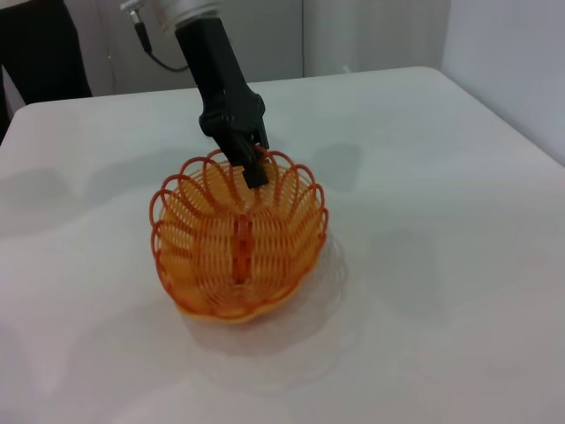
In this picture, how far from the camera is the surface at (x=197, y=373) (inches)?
Approx. 14.4 inches
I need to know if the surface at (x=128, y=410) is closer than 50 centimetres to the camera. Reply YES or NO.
YES
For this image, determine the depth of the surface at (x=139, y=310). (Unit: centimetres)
Approx. 41.2 centimetres
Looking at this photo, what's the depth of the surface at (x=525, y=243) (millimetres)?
Approx. 483 millimetres
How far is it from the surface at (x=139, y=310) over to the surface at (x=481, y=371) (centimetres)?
Approx. 25.2 centimetres
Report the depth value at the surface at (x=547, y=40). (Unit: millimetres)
Approx. 593 millimetres
